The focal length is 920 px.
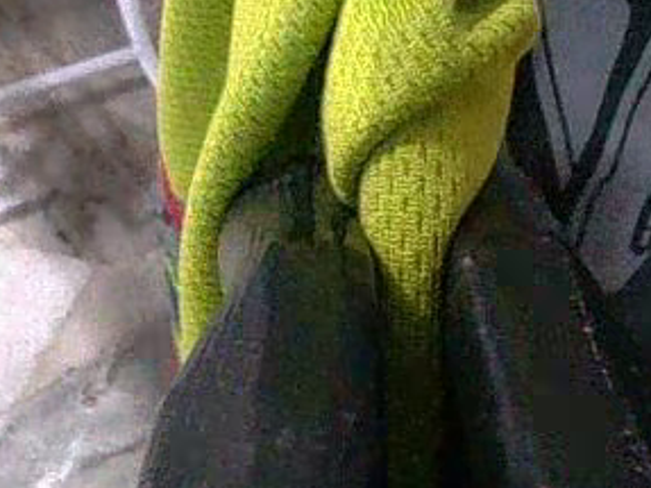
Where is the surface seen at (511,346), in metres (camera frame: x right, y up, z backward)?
(0.013, -0.007, -0.065)

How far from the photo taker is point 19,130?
1.072 m

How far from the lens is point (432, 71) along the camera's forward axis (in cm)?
7.4

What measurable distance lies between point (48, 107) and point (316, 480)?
43.47 inches

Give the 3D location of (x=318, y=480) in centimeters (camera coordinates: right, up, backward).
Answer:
(0.0, -1.4, -5.9)

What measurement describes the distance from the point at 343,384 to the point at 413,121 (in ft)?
0.081

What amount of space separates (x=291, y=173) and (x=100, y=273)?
0.909m

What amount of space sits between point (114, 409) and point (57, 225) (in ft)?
0.739

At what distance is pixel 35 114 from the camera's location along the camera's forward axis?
1.087 metres

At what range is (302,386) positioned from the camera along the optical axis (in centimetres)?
6.2

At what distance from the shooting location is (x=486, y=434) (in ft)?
0.210

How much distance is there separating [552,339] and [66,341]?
89.9cm

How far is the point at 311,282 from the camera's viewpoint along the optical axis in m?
0.067

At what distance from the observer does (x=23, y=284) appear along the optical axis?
0.950m

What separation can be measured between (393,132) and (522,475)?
0.097 ft

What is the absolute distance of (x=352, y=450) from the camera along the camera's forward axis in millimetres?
60

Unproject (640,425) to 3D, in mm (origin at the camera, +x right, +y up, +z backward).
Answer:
(21, -12, -62)

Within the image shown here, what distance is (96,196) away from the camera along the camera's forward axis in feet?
3.351
